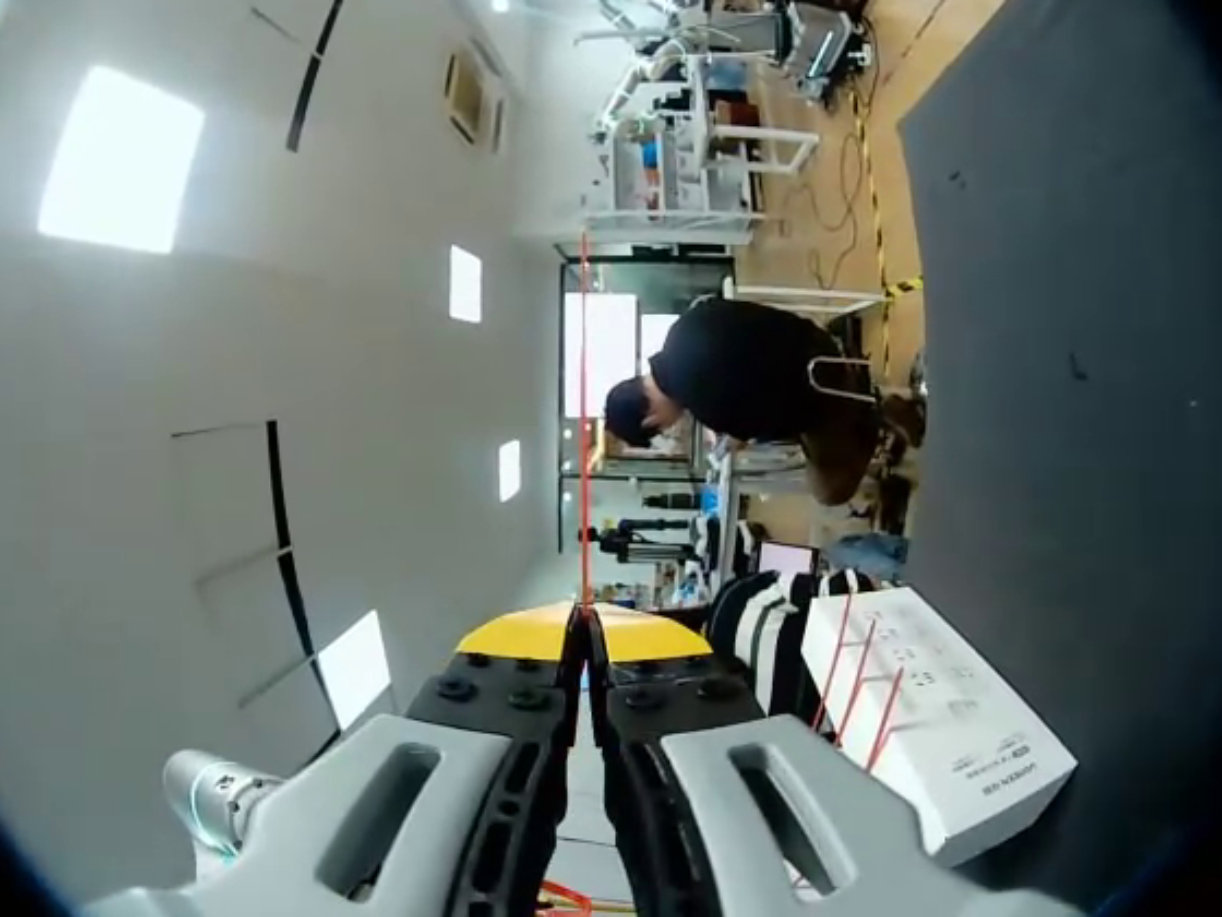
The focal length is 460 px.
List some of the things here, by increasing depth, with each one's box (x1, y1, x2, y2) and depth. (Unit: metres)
- black office chair: [805, 314, 925, 483]; 1.212 m
- computer monitor: [757, 541, 818, 574]; 1.240 m
- white table: [716, 454, 740, 585]; 1.808 m
- white table: [685, 55, 820, 175]; 2.387 m

